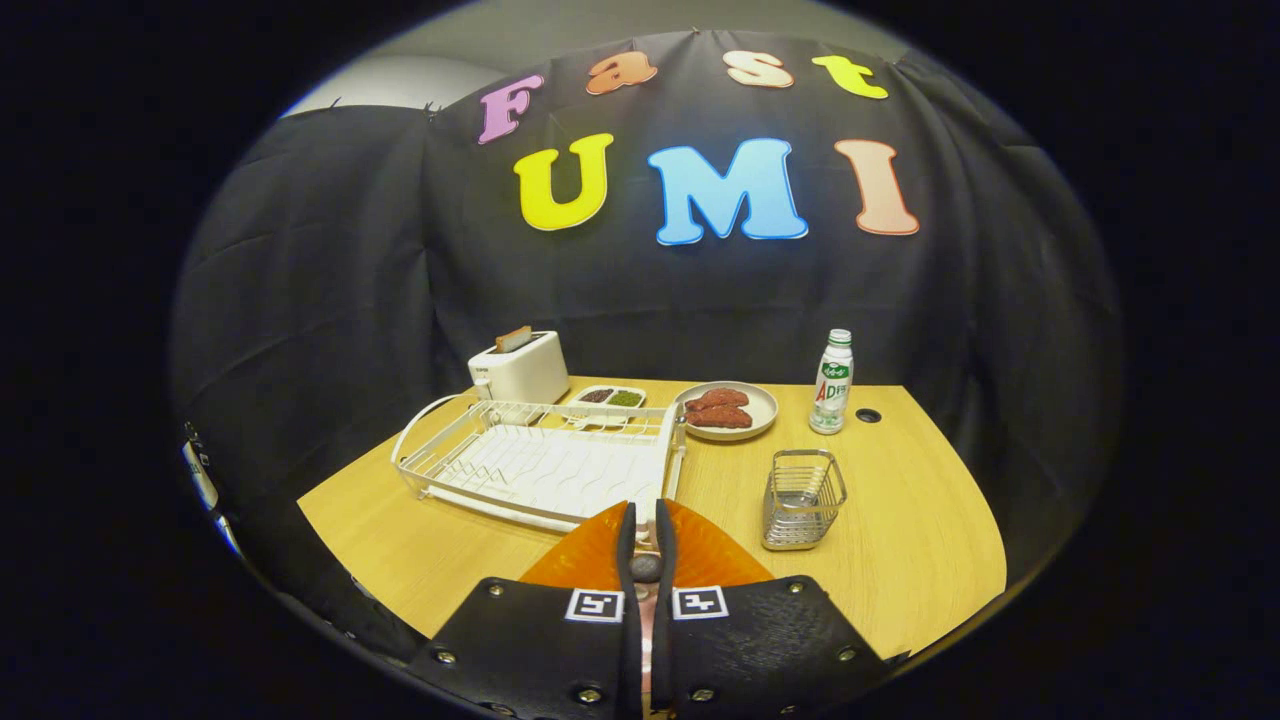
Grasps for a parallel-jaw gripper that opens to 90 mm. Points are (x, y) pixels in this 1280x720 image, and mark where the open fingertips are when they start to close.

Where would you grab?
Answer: [[760, 507], [842, 512]]

